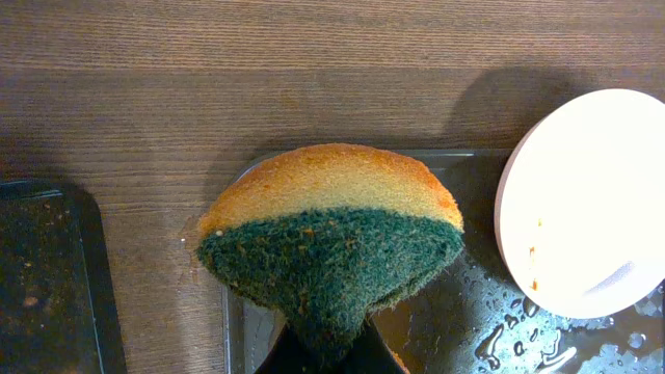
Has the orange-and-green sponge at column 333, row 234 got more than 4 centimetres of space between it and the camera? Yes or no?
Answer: Yes
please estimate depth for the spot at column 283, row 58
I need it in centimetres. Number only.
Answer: 26.0
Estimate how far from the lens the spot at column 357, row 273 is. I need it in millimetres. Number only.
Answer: 69
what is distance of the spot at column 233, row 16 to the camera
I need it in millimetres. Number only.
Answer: 253
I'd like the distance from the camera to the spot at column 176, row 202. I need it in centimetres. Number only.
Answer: 24.8
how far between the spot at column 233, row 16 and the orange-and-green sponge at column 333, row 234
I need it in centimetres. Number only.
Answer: 24.5
